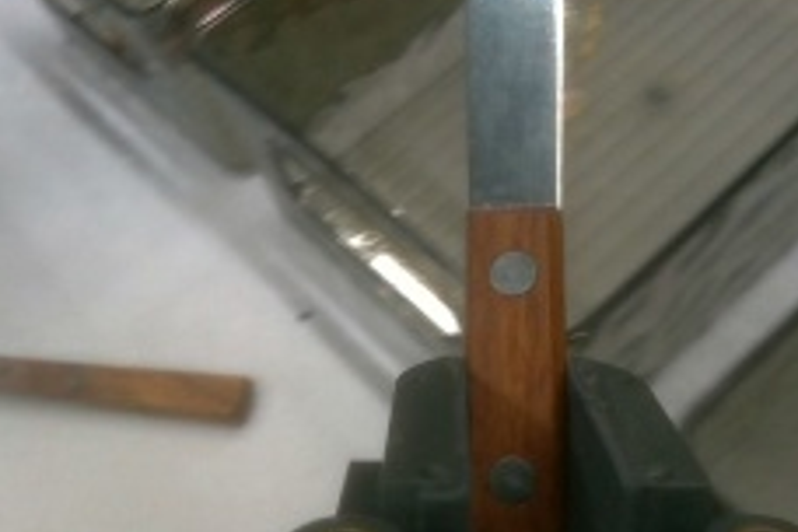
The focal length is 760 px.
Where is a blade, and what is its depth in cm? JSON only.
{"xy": [512, 68], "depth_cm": 9.0}
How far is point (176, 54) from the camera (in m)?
0.233
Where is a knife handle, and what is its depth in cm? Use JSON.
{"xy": [512, 383], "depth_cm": 8.5}
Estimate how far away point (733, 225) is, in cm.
18.4
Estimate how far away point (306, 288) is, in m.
0.270
